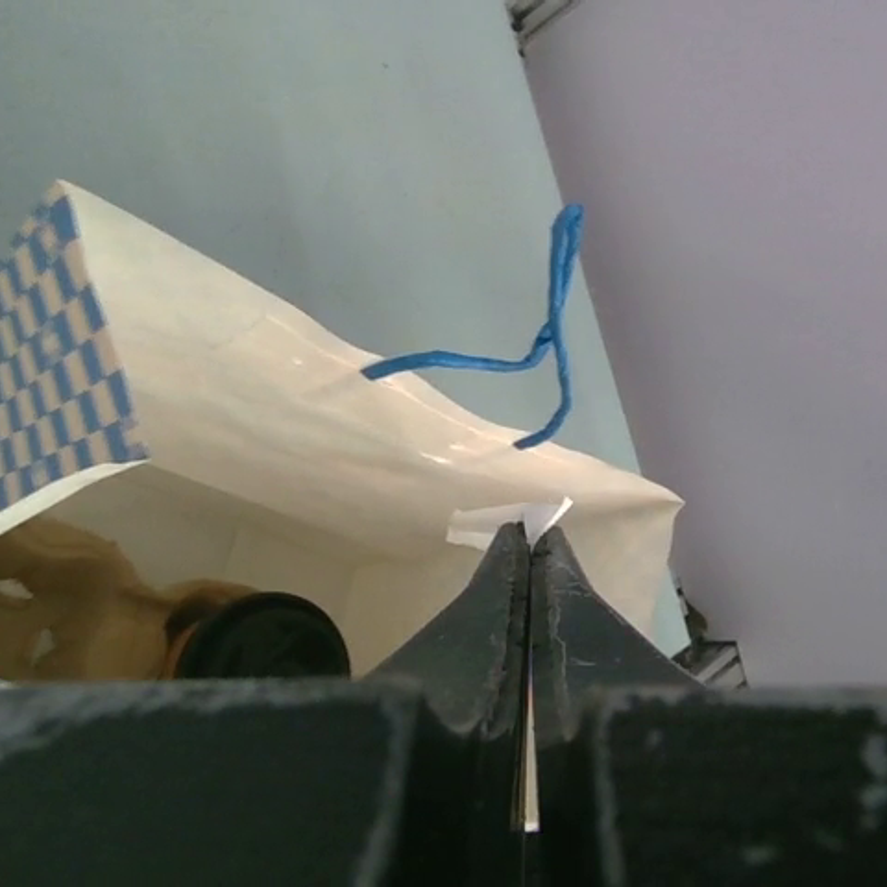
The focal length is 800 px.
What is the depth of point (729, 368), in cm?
81.9
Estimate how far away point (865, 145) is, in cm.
69.5
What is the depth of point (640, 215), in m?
0.85
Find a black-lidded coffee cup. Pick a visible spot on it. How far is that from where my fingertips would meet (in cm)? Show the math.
Where the fingertips would meet: pixel (531, 541), depth ≈ 14.9 cm
Black-lidded coffee cup: pixel (257, 638), depth ≈ 38.8 cm
Forward = object depth − fingertip depth = 38.8 − 14.9 = 23.9 cm
Right of the fingertips ≈ -13.7 cm
Down from the fingertips ≈ 7.6 cm
Straight-line distance = √(forward² + right² + down²) = √(23.9² + (-13.7)² + 7.6²) = 28.6 cm
